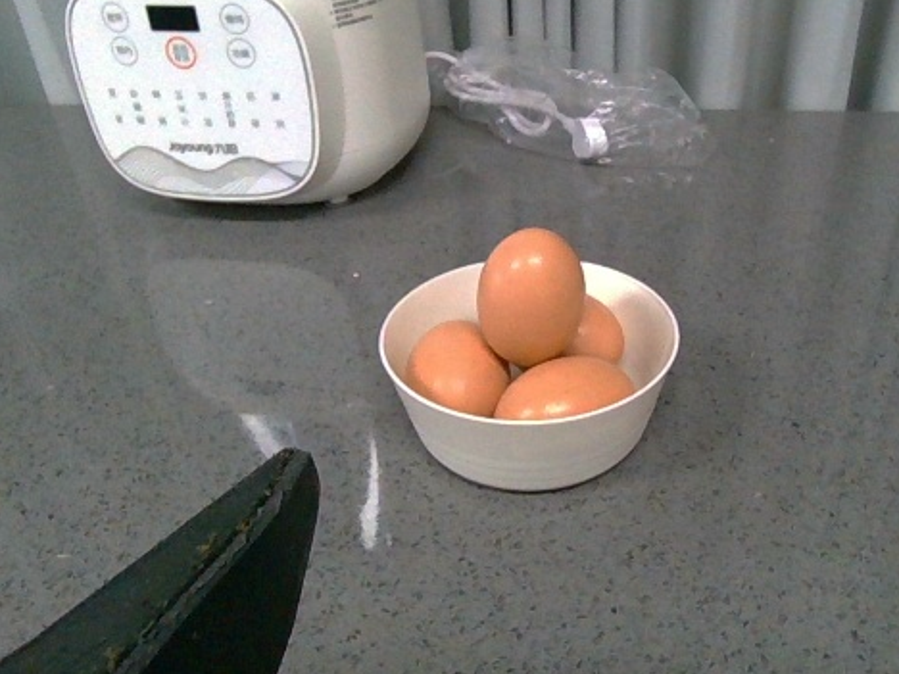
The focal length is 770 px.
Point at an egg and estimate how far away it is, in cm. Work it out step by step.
Position in the image: (531, 288)
Edge pixels: (509, 359), (551, 233)
Span in the image = √((551 − 509)² + (359 − 233)²) = 133 px
Actual span ≈ 5.1 cm
Distance from the camera = focal length × actual span / span in the image = 770 × 5.1 / 133 = 29.5 cm
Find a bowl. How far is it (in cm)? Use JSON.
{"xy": [563, 452], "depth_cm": 27.7}
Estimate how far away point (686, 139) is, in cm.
59.3
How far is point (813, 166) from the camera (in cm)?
59.9
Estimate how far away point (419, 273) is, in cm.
45.0
